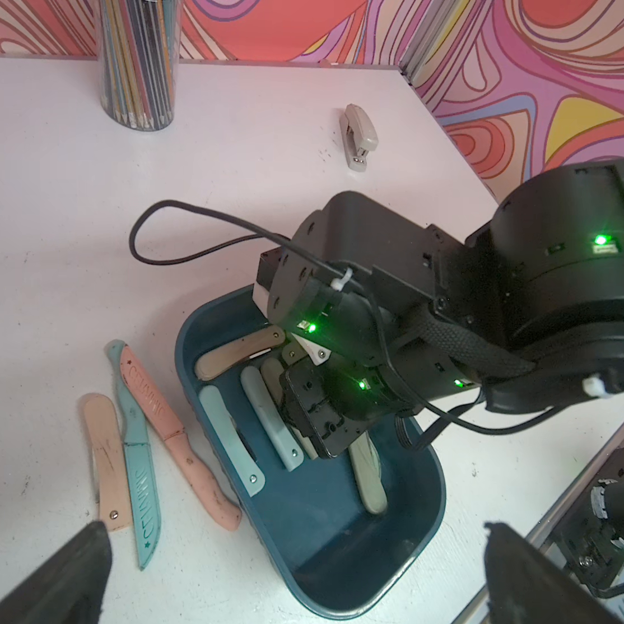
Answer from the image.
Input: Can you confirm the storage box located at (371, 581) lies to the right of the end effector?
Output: yes
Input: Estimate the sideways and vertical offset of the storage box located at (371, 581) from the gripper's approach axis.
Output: 5.8 centimetres to the right, 18.5 centimetres down
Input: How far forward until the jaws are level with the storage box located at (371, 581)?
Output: ~10.3 centimetres
